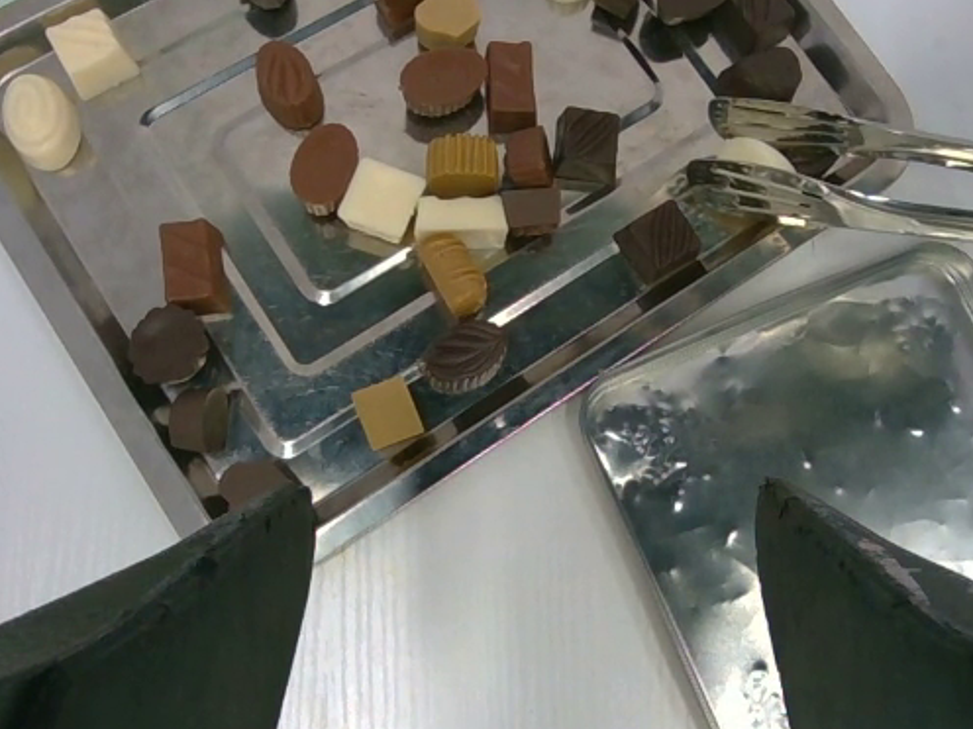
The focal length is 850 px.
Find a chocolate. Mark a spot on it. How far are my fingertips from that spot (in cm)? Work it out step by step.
Where the fingertips would meet: at (532, 495), depth ≈ 14.9 cm
Chocolate: at (289, 91), depth ≈ 33.8 cm
Forward = object depth - fingertip depth = 33.8 - 14.9 = 18.9 cm
Right of the fingertips ≈ -10.0 cm
Down from the fingertips ≈ -13.8 cm
Straight-line distance = √(forward² + right² + down²) = √(18.9² + (-10.0)² + (-13.8)²) = 25.4 cm
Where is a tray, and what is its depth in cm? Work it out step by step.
Pixel: (330, 326)
Edge pixels: (64, 341), (593, 19)
Size in pixels = √((593 - 64)² + (341 - 19)²) = 619 px
Actual size ≈ 25.5 cm
Distance from the camera = focal length × actual size / size in pixels = 850 × 25.5 / 619 = 35.0 cm
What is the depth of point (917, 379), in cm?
35.2
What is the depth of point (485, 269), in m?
0.346
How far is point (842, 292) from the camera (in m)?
0.357
